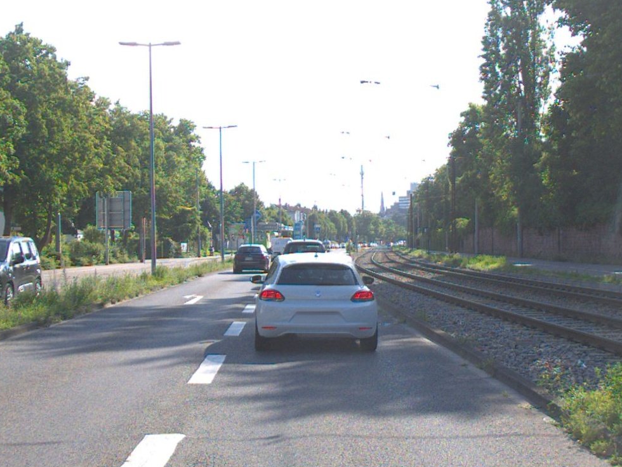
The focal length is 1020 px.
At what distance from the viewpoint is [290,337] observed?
45.4 ft

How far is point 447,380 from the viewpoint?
11696 millimetres

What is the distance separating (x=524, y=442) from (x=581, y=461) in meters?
0.71

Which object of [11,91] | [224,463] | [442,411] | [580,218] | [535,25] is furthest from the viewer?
[535,25]

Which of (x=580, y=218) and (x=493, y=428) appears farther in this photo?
(x=580, y=218)

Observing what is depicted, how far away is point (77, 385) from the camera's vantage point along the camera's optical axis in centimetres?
1154

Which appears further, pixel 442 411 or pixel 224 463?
pixel 442 411

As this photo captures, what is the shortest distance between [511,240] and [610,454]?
234 feet

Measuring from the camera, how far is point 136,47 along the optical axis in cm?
3890

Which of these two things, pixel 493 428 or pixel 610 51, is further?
pixel 610 51

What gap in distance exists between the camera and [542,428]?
335 inches

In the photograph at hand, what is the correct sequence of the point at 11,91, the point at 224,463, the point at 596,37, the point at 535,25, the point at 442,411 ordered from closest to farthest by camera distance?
the point at 224,463
the point at 442,411
the point at 596,37
the point at 11,91
the point at 535,25

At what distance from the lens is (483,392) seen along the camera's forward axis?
421 inches

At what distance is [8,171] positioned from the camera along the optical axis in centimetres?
5635

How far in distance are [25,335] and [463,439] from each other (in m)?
11.5

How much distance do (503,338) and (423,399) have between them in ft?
18.3

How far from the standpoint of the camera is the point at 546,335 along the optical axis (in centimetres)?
1570

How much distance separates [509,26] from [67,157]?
31521 mm

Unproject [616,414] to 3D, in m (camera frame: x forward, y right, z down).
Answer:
(8.07, 2.43, 1.37)

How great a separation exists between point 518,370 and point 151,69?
96.2 ft

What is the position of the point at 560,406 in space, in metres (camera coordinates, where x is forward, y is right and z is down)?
(9.25, 2.27, 1.50)

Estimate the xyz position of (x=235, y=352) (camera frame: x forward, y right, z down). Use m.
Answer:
(15.07, -1.11, 1.66)

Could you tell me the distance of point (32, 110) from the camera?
200ft
